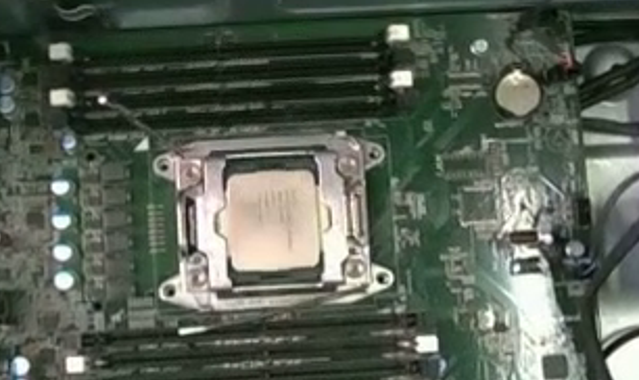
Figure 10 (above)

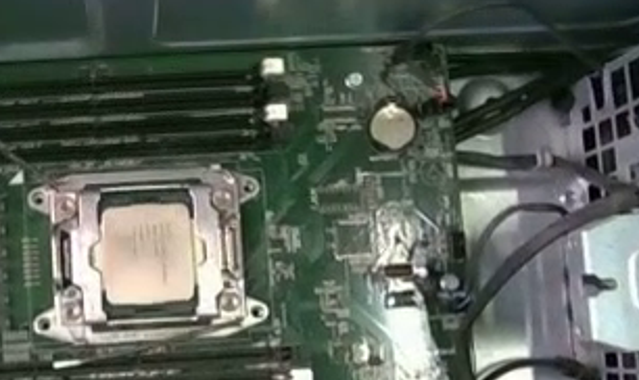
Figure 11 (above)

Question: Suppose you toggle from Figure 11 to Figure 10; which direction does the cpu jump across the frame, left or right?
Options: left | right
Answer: right

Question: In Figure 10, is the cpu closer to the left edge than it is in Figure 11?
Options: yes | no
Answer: no

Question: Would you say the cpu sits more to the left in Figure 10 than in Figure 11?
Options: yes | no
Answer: no

